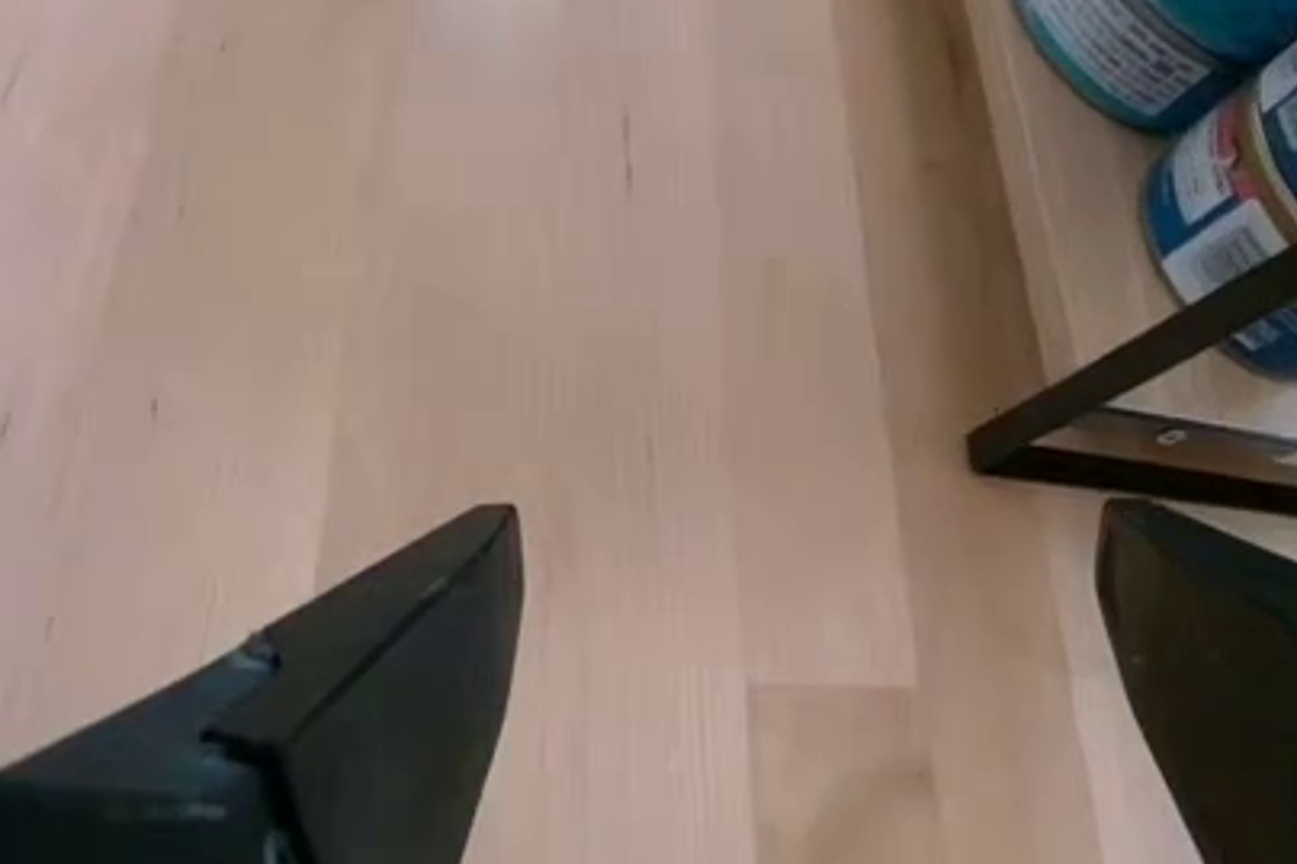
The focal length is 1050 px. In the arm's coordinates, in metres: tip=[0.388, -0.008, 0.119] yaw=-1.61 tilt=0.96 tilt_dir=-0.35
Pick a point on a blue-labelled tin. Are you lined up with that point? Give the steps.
Blue-labelled tin: at (1138, 69)
Where the gripper would land, going straight down: (517, 759)
Offset right in the picture ≈ 0.141 m
Offset up in the picture ≈ 0.183 m
Picture right, in the arm's axes = (cos(yaw), sin(yaw)) = (cos(-1.61), sin(-1.61)) = (-0.039, -0.999)
Picture up, in the arm's axes = (-sin(yaw), cos(yaw)) = (0.999, -0.039)
Move = offset right × picture right + offset up × picture up = 0.141 × (-0.039, -0.999) + 0.183 × (0.999, -0.039) = (0.177, -0.148) m
Target = tip + move = (0.388, -0.008) + (0.177, -0.148) = (0.565, -0.156) m
Length of the move = √(0.177² + (-0.148)²) = 0.231 m
Lined up (within 0.02 m)? 0.231 ≥ 0.02, so no
